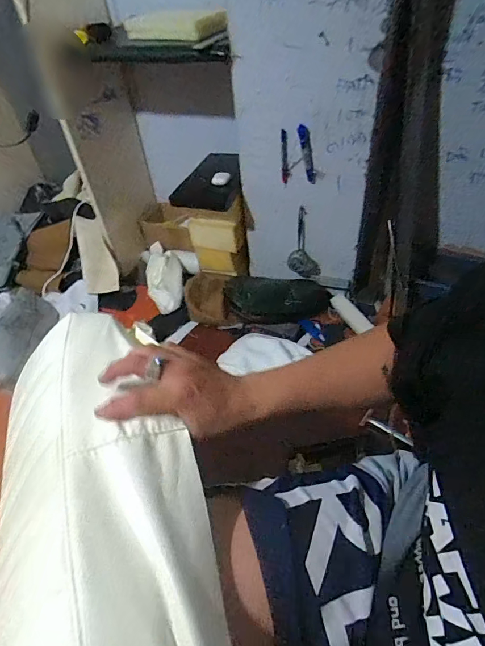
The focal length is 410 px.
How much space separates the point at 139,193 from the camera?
137.5cm

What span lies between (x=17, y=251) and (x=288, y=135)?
0.921 m

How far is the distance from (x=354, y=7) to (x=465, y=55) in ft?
1.327

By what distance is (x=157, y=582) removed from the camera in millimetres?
328

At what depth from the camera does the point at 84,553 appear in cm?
33.0

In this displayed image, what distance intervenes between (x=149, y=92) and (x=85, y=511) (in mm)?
1072

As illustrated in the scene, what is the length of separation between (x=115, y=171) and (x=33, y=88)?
30.9 centimetres

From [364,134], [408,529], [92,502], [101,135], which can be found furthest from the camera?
[101,135]

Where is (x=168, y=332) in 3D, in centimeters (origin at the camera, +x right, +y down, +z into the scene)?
(-21.1, 2.8, 117.2)

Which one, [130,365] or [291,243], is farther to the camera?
[291,243]

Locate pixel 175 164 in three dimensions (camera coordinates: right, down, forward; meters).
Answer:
(-0.219, -0.514, 1.339)

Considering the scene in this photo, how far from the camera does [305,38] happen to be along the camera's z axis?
851 mm

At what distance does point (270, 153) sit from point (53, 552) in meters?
0.931

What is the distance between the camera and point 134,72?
1.021 meters

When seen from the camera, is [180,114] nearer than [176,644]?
No

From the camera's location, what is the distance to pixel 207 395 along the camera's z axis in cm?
42.6

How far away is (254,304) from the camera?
116.6 cm

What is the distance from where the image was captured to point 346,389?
458 mm

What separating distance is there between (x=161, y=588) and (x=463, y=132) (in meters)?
1.318

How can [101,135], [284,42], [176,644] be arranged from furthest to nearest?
[101,135], [284,42], [176,644]

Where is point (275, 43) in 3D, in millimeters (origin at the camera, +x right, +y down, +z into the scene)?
(70, -592, 872)

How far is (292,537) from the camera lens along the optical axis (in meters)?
0.402

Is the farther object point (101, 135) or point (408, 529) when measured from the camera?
point (101, 135)
